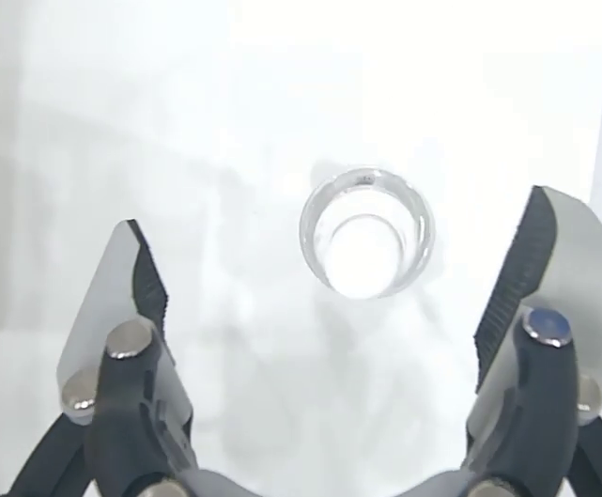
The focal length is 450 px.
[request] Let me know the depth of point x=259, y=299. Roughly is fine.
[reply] Estimated at 0.24 meters.
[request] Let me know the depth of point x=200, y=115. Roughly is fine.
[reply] Estimated at 0.23 meters.
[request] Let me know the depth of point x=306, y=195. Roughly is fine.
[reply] Estimated at 0.23 meters.
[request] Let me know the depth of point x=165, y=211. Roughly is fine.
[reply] Estimated at 0.24 meters.
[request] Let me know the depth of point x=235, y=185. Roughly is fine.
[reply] Estimated at 0.23 meters.
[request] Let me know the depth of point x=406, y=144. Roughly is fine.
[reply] Estimated at 0.22 meters.
